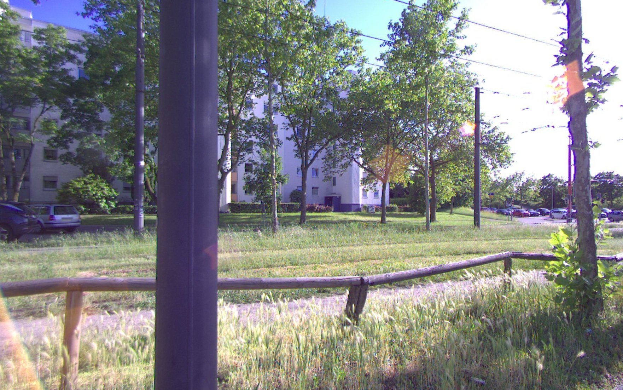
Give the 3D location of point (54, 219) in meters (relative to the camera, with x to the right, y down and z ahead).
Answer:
(-10.51, 0.98, 14.69)

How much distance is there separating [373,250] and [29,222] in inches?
531

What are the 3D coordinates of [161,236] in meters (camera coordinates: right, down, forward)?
(-5.42, 1.46, 12.86)

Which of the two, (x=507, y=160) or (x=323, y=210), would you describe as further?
(x=323, y=210)

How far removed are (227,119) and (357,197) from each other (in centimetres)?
3336

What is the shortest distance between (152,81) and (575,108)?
4728 millimetres

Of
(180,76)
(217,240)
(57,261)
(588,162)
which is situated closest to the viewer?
(180,76)

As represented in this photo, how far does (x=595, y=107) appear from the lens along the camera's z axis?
4231mm

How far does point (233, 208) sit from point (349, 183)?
18311 mm

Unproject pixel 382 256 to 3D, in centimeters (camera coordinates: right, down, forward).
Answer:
(184, 153, 890)

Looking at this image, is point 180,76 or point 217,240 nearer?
point 180,76

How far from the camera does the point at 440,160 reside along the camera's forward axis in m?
34.6

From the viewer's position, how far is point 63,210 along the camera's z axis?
722 inches

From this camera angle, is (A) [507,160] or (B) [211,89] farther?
(A) [507,160]

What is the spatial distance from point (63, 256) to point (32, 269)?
2473 millimetres

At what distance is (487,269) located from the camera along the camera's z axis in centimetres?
731

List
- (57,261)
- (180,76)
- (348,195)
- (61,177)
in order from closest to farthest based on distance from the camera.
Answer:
(180,76) < (57,261) < (61,177) < (348,195)

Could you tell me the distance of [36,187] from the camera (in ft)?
116

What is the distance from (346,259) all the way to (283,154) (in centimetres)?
4252

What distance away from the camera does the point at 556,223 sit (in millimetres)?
4207

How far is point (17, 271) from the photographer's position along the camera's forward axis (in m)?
6.54

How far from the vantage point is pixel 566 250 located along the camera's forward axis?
14.2 ft

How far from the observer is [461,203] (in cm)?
6368
